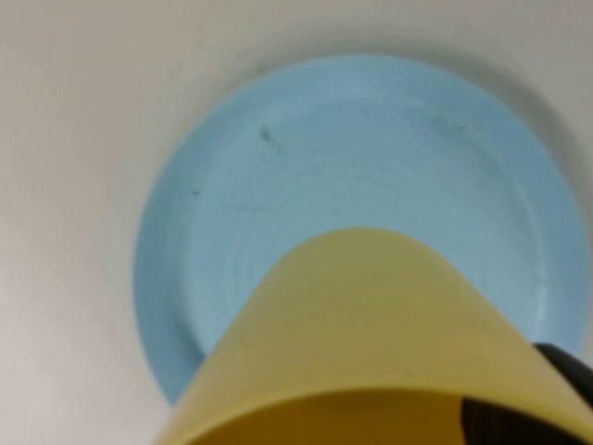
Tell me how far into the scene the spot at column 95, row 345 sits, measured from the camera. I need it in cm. Roughly 27.3 cm.
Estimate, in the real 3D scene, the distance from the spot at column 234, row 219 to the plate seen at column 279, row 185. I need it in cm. Roughly 2.6 cm.
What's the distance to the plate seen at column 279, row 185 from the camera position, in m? Roughly 0.255 m.
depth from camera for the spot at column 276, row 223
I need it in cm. Roughly 25.6 cm.
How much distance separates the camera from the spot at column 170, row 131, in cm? Roughly 26.3 cm.
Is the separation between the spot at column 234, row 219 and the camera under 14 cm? No.
